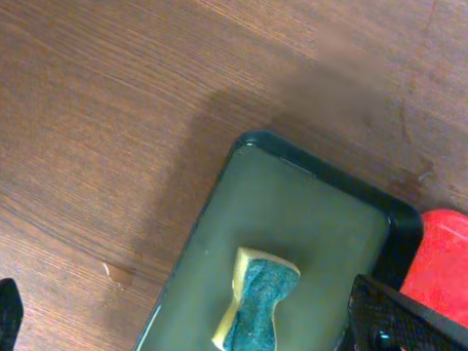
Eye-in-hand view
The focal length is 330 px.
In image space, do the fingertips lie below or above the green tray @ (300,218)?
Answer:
Below
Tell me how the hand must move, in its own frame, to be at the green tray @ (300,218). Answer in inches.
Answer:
Right 4.3 in, down 4.2 in, forward 8.0 in
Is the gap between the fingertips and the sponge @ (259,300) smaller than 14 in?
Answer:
Yes
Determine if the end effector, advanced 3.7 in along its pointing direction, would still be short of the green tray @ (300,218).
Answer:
Yes
